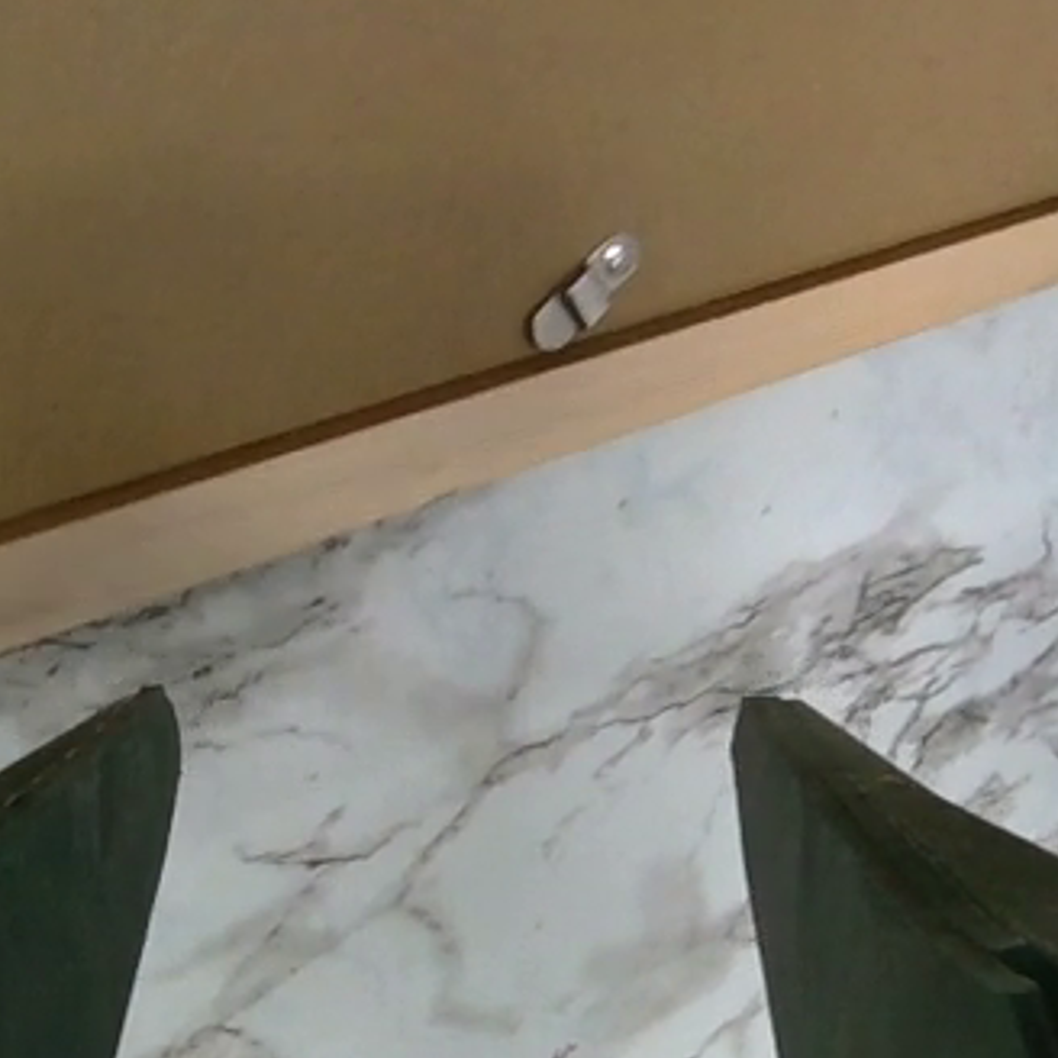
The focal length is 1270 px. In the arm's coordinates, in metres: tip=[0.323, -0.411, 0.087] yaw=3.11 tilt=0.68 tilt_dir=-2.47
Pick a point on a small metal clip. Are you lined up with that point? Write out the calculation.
Small metal clip: pixel (578, 304)
Spot straight below the gripper: (253, 529)
Gap right in the picture ~ 0.049 m
Gap up in the picture ~ 0.034 m
Picture right, in the arm's axes = (cos(yaw), sin(yaw)) = (cos(3.11), sin(3.11)) = (-1.000, 0.032)
Picture up, in the arm's axes = (-sin(yaw), cos(yaw)) = (-0.032, -1.000)
Move = gap right * picture right + gap up * picture up = 0.049 * (-1.000, 0.032) + 0.034 * (-0.032, -1.000) = (-0.050, -0.032) m
Goal = tip + move = (0.323, -0.411) + (-0.050, -0.032) = (0.273, -0.443) m
Distance to move = sqrt((-0.050)**2 + (-0.032)**2) = 0.059 m
Lined up (within 0.02 m)? 0.059 >= 0.02, so no
